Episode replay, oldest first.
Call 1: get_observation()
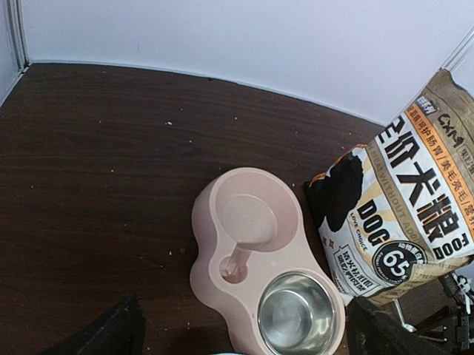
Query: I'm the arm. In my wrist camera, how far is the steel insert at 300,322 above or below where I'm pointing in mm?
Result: 209mm down.
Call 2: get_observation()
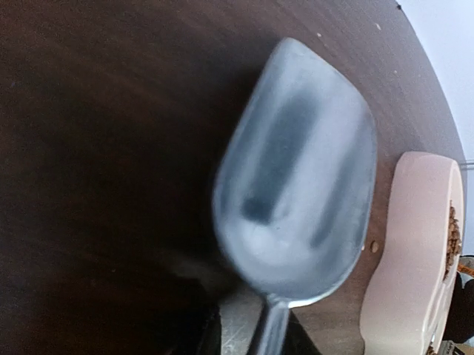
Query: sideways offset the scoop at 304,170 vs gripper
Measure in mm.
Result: 24mm right.
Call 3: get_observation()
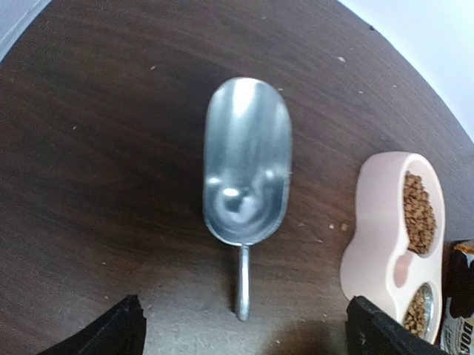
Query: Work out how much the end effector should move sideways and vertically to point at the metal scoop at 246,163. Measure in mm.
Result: 0mm right, then 34mm up.
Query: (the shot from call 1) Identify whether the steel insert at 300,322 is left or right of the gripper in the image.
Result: Right.
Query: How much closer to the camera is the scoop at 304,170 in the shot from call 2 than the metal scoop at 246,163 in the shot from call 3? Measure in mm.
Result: 55mm.
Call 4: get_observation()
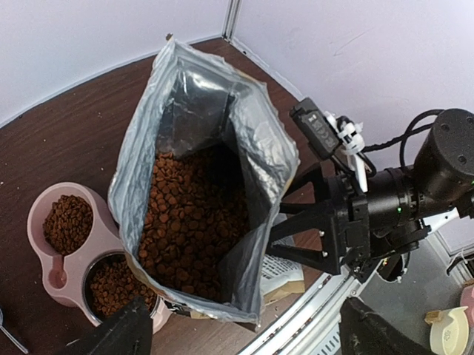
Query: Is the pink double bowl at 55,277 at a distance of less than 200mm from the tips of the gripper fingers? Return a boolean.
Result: False
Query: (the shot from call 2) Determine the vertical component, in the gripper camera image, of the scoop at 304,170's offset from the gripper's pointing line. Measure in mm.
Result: 50mm up.
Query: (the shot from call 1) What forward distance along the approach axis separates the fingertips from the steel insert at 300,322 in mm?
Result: 133mm.
